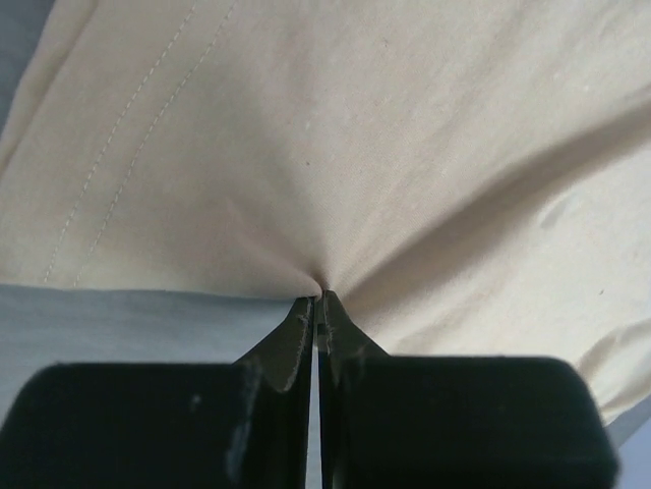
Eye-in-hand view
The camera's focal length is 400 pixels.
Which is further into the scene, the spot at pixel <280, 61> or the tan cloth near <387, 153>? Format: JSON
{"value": "tan cloth near <387, 153>"}
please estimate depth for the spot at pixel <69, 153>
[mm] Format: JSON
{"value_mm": 93}
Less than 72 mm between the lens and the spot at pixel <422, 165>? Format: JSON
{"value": false}
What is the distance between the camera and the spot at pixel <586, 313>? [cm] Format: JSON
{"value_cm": 26.7}
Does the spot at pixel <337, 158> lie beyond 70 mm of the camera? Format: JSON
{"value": true}
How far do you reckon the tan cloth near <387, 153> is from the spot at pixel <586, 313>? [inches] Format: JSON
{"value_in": 8.7}
